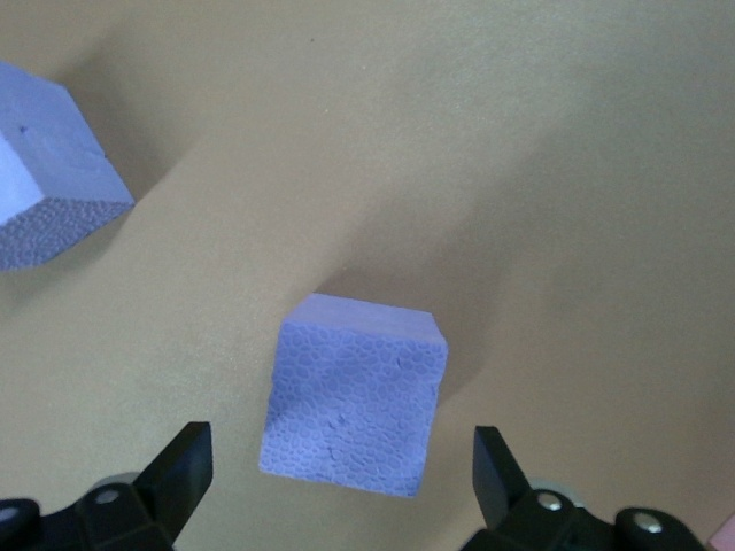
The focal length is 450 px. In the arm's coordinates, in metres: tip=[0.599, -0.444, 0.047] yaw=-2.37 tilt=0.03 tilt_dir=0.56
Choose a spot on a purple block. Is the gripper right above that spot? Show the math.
Purple block: pixel (354, 396)
Spot straight below the gripper: (343, 448)
Error right in the image ≈ 0.006 m
Error up in the image ≈ 0.022 m
Image right, in the arm's axes = (cos(yaw), sin(yaw)) = (cos(-2.37), sin(-2.37)) = (-0.717, -0.697)
Image up, in the arm's axes = (-sin(yaw), cos(yaw)) = (0.697, -0.717)
Move = error right · image right + error up · image up = 0.006 · (-0.717, -0.697) + 0.022 · (0.697, -0.717) = (0.011, -0.020) m
Target = tip + move = (0.599, -0.444) + (0.011, -0.020) = (0.610, -0.464) m
Length of the move = √(0.011² + (-0.020)²) = 0.023 m
Lined up (within 0.02 m)? 0.023 ≥ 0.02, so no
